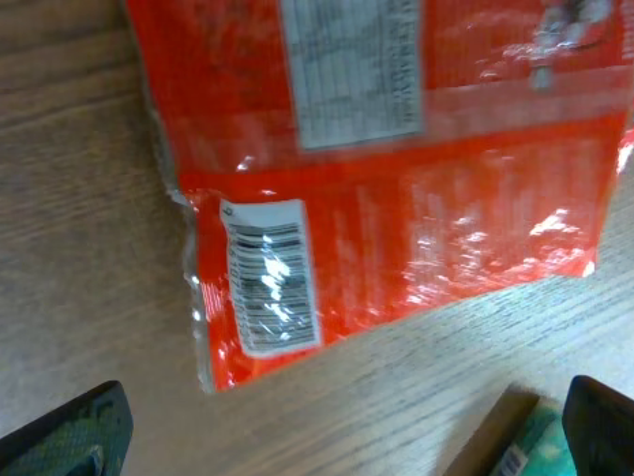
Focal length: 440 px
Judging by the image, how wide do you think the barcode label at column 265, row 227 is? A rough figure will do. Tell me briefly. -> Roughly 2 cm.
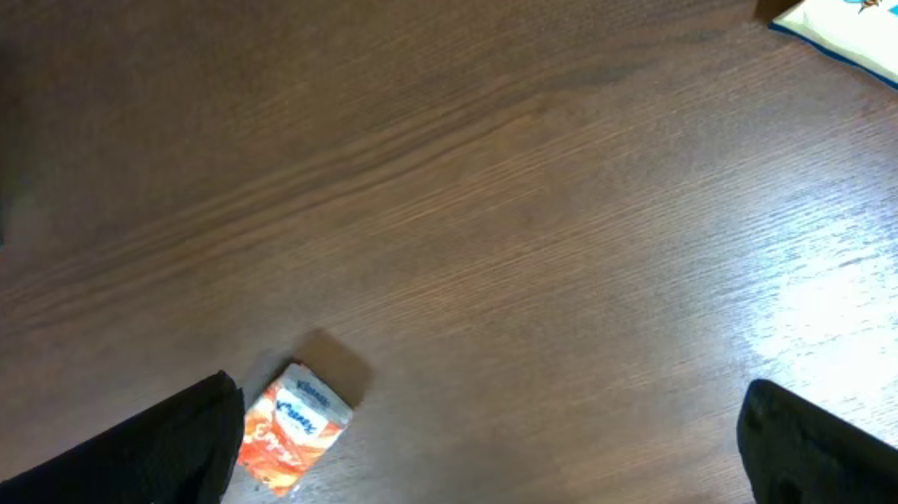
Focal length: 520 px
Judging by the image, how wide do you think the orange Kleenex tissue pack at column 298, row 415 is? A rough figure will do. Tell me briefly. -> Roughly 6 cm.
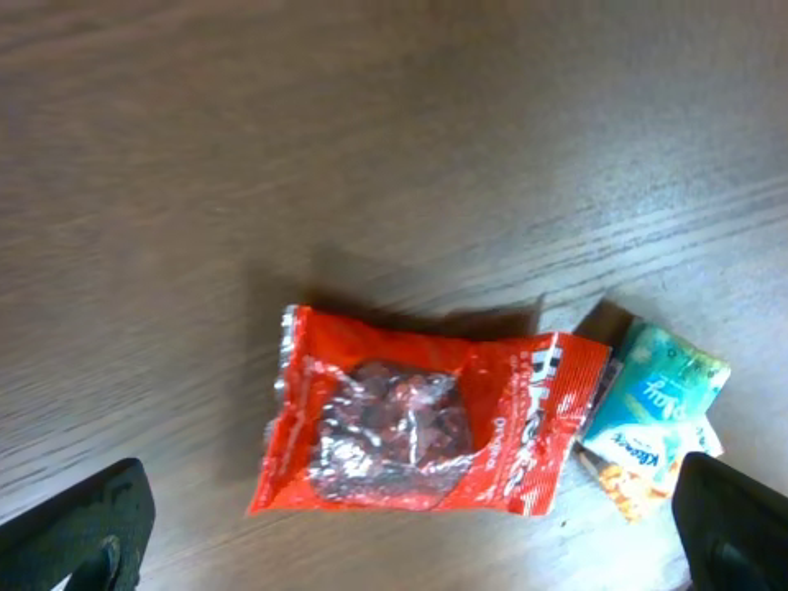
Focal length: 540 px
Judging by the image, how wide do you think the red bag is? A rough figure will do. Tell me briefly. -> Roughly 9 cm.
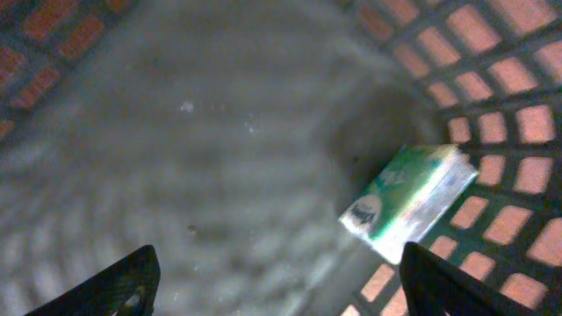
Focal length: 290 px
Judging by the image, how wide do you think the small green-white pack is? A rough figure will do. Tell me briefly. -> Roughly 4 cm.
